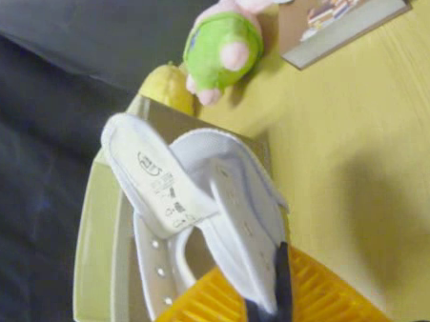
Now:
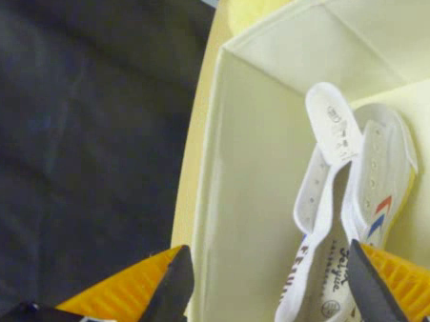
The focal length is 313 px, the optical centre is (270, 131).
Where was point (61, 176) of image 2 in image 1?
[42, 241]
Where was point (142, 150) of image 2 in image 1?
hidden
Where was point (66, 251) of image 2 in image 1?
[49, 295]
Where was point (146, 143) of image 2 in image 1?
hidden
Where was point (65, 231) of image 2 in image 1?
[48, 281]
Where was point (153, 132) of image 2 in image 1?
hidden
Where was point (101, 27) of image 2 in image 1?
[62, 129]
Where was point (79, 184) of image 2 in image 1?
[56, 246]
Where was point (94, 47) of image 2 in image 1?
[58, 145]
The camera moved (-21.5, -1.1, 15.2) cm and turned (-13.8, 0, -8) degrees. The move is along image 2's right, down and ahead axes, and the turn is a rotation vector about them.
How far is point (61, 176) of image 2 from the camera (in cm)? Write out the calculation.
In image 1: (42, 241)
Lens distortion: too large to triangulate
Estimated depth ≈ 49.1 cm
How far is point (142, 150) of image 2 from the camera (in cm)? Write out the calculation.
In image 1: hidden, so can't triangulate
Estimated depth ≈ 59.6 cm
